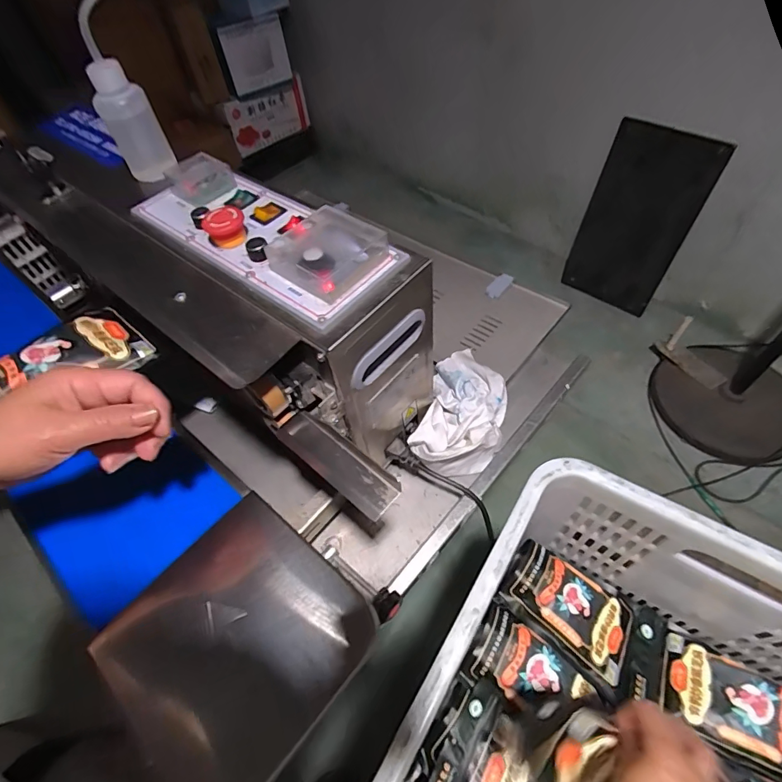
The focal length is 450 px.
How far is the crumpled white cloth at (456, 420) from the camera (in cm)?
58.6
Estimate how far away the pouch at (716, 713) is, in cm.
49.7
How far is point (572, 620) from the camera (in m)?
0.54
